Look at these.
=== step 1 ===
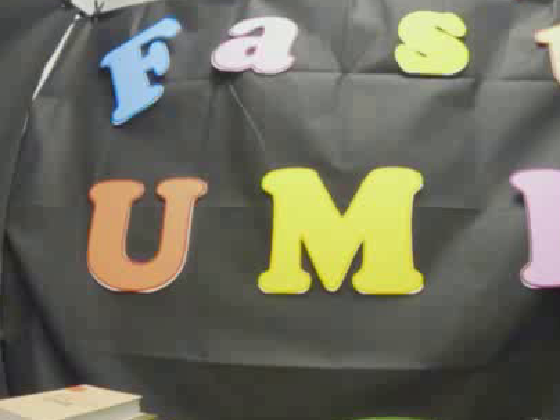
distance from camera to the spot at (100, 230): 1.082 meters
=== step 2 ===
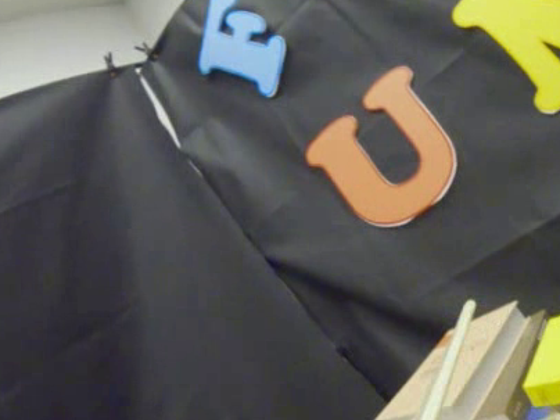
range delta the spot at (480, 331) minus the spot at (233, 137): -0.557 meters
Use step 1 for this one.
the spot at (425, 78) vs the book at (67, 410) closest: the book at (67, 410)
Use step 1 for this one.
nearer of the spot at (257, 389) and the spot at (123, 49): the spot at (257, 389)
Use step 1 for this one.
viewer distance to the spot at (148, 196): 1.081 meters
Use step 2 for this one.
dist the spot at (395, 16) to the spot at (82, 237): 0.892 meters
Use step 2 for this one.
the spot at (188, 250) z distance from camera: 1.103 meters
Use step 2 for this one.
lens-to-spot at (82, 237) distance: 1.029 meters
